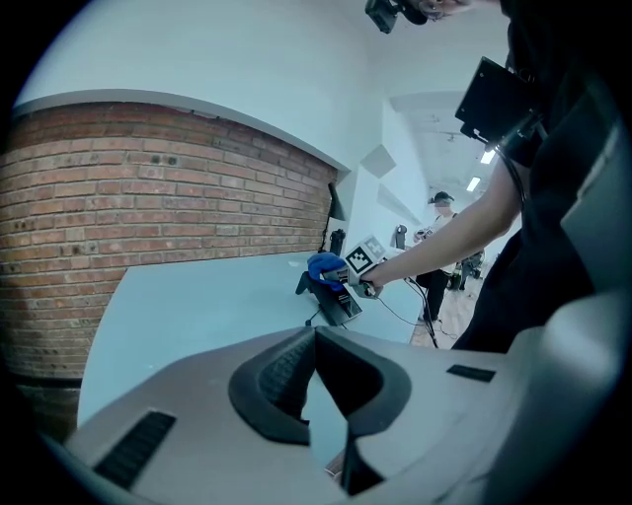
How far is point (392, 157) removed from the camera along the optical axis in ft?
3.49

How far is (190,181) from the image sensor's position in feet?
1.63

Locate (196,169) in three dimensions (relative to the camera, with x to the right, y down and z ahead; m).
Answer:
(-0.524, -0.365, 0.496)

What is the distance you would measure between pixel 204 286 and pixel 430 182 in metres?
6.03

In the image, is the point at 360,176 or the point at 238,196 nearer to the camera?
the point at 238,196

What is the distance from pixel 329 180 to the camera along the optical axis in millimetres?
1097

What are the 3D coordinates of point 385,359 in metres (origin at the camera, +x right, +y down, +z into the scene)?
(0.035, 0.054, 0.062)

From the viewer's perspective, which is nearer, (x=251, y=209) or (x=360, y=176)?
(x=251, y=209)

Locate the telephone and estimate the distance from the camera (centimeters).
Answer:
(338, 305), 41.9 centimeters

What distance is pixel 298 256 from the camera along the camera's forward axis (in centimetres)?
95.6

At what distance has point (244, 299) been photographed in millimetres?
424

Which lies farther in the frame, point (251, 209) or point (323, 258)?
point (251, 209)

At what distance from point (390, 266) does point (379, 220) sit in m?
1.96

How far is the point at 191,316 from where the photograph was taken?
0.30m

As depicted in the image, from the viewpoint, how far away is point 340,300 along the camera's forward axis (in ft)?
1.42

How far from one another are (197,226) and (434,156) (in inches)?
186.24

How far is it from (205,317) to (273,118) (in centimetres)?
81.0

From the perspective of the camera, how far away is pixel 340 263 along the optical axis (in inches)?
16.85
